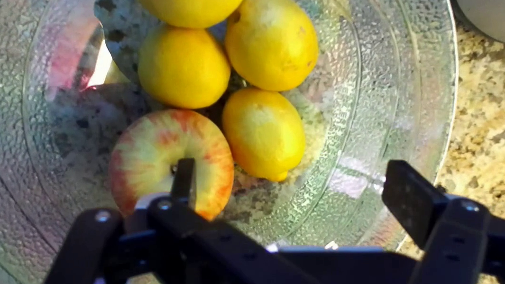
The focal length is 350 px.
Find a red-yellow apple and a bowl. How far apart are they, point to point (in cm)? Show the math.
Red-yellow apple: pixel (173, 134), depth ~ 21.0 cm
Bowl: pixel (32, 105), depth ~ 22.1 cm
Difference in the image plane ~ 9.3 cm
Depth difference = 22.1 - 21.0 = 1.1 cm
Total distance = sqrt(difference in the image plane**2 + depth difference**2) = sqrt(9.3**2 + 1.1**2) = 9.4 cm
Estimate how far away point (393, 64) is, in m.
0.240
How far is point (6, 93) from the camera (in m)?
0.204
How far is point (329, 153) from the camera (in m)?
0.301
